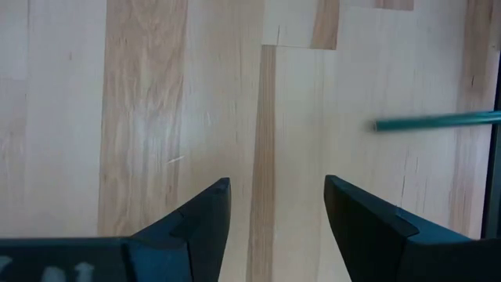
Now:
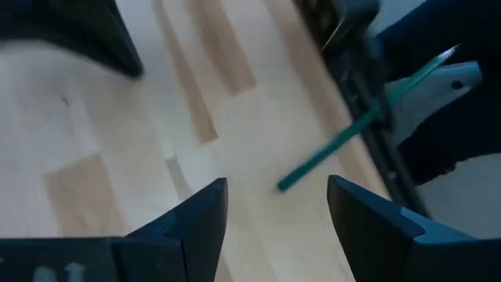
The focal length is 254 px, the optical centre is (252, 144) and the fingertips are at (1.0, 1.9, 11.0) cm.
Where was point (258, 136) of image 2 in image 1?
[381, 70]
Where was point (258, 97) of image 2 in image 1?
[406, 25]
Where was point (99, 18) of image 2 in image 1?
out of view
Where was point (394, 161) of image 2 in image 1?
out of view
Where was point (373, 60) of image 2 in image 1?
out of view
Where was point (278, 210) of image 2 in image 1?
[360, 150]
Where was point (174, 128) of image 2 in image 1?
[290, 13]
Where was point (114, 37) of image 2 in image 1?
out of view
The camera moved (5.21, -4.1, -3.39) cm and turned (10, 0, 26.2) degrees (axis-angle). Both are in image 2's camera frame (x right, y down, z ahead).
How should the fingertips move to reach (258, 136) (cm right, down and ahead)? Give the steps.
Same point in image 1: (381, 70)
Lens distortion: small
With the camera's turn undone = (381, 70) rotated by (-10, 0, -26.2) degrees = (340, 69)
Shift in x = 340 - 258 = 82 px
Pixels from centre = 340 - 252 = 88 px
Depth = (focal length · move right - pixels from centre · move ahead) / shift = (254 · 5.21 - 88 · (-3.39)) / 82 = (1323.34 - (-298.32)) / 82 = 1621.66 / 82 = 19.8 cm
Right of the camera = (x - centre x) · depth / focal length = (258 - 252) · 19.8 / 254 = 0.5 cm
Down from the camera = (y - centre y) · depth / focal length = (136 - 144) · 19.8 / 254 = -0.6 cm
Offset = (right, down, depth) - fingertips = (0.5, -0.6, 19.8) - (1.0, 1.9, 11.0) = (-0.5, -2.5, 8.8) cm
Between the fingers? no
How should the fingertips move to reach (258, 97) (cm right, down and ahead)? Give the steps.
Same point in image 1: (406, 25)
Lens distortion: small
With the camera's turn undone = (406, 25) rotated by (-10, 0, -26.2) degrees = (340, 24)
Shift in x = 340 - 258 = 82 px
Pixels from centre = 340 - 252 = 88 px
Depth = (focal length · move right - pixels from centre · move ahead) / shift = (254 · 5.21 - 88 · (-3.39)) / 82 = (1323.34 - (-298.32)) / 82 = 1621.66 / 82 = 19.8 cm
Right of the camera = (x - centre x) · depth / focal length = (258 - 252) · 19.8 / 254 = 0.5 cm
Down from the camera = (y - centre y) · depth / focal length = (97 - 144) · 19.8 / 254 = -3.7 cm
Offset = (right, down, depth) - fingertips = (0.5, -3.7, 19.8) - (1.0, 1.9, 11.0) = (-0.5, -5.6, 8.8) cm
Between the fingers? no
